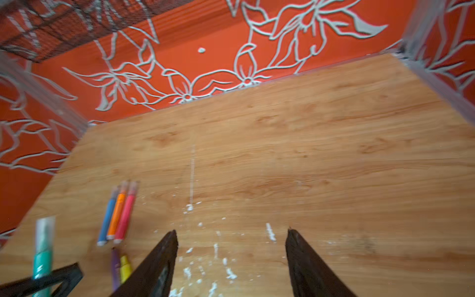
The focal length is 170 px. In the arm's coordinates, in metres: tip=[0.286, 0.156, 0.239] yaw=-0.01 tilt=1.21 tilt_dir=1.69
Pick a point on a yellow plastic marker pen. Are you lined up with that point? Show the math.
Yellow plastic marker pen: pixel (126, 269)
Where the gripper would land if lowered straight down: (279, 275)
Error right in the picture ≈ -0.281 m
Error up in the picture ≈ 0.017 m
Picture right, in the arm's axes = (cos(yaw), sin(yaw)) = (cos(-0.01), sin(-0.01)) = (1.000, -0.010)
Picture up, in the arm's axes = (-sin(yaw), cos(yaw)) = (0.010, 1.000)
Move = error right · picture right + error up · picture up = -0.281 · (1.000, -0.010) + 0.017 · (0.010, 1.000) = (-0.281, 0.020) m
Goal = tip + move = (0.286, 0.156) + (-0.281, 0.020) = (0.005, 0.176) m
Distance to move = √((-0.281)² + 0.020²) = 0.282 m
Lined up (within 0.02 m)? 0.282 ≥ 0.02, so no
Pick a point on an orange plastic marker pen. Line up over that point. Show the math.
Orange plastic marker pen: pixel (121, 198)
Where the gripper would land if lowered straight down: (279, 275)
Error right in the picture ≈ -0.360 m
Error up in the picture ≈ 0.157 m
Picture right, in the arm's axes = (cos(yaw), sin(yaw)) = (cos(-0.01), sin(-0.01)) = (1.000, -0.010)
Picture up, in the arm's axes = (-sin(yaw), cos(yaw)) = (0.010, 1.000)
Move = error right · picture right + error up · picture up = -0.360 · (1.000, -0.010) + 0.157 · (0.010, 1.000) = (-0.358, 0.161) m
Goal = tip + move = (0.286, 0.156) + (-0.358, 0.161) = (-0.072, 0.317) m
Distance to move = √((-0.358)² + 0.161²) = 0.393 m
Lined up before moving (within 0.02 m)? 0.393 ≥ 0.02, so no
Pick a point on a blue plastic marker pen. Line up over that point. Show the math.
Blue plastic marker pen: pixel (101, 240)
Where the gripper would land if lowered straight down: (279, 275)
Error right in the picture ≈ -0.367 m
Error up in the picture ≈ 0.068 m
Picture right, in the arm's axes = (cos(yaw), sin(yaw)) = (cos(-0.01), sin(-0.01)) = (1.000, -0.010)
Picture up, in the arm's axes = (-sin(yaw), cos(yaw)) = (0.010, 1.000)
Move = error right · picture right + error up · picture up = -0.367 · (1.000, -0.010) + 0.068 · (0.010, 1.000) = (-0.366, 0.072) m
Goal = tip + move = (0.286, 0.156) + (-0.366, 0.072) = (-0.080, 0.228) m
Distance to move = √((-0.366)² + 0.072²) = 0.373 m
Lined up before moving (within 0.02 m)? 0.373 ≥ 0.02, so no
